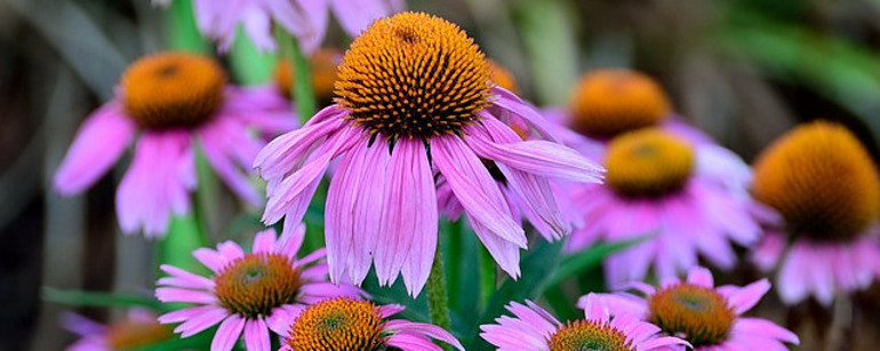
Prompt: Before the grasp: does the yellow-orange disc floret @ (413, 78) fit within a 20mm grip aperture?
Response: no

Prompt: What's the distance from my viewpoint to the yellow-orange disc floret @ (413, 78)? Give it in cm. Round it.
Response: 35cm

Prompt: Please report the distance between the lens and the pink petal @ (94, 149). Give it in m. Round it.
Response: 0.52m

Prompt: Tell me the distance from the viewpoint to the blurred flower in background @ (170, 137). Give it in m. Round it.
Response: 0.51m

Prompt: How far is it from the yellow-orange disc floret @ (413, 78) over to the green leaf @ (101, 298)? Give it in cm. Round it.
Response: 12cm

